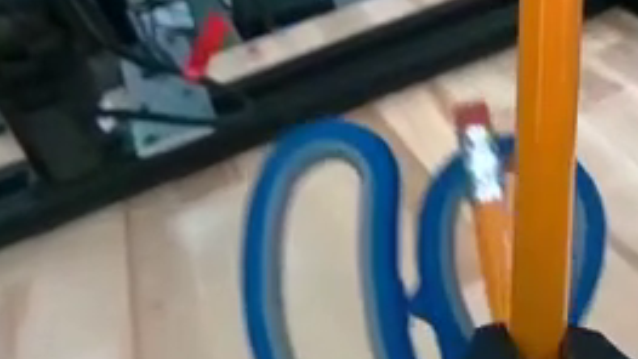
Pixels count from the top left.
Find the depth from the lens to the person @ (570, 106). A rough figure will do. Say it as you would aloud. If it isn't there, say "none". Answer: none
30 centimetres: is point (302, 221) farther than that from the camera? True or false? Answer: true
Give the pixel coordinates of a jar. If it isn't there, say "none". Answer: none
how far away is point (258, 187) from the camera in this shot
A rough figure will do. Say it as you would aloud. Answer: seventeen centimetres
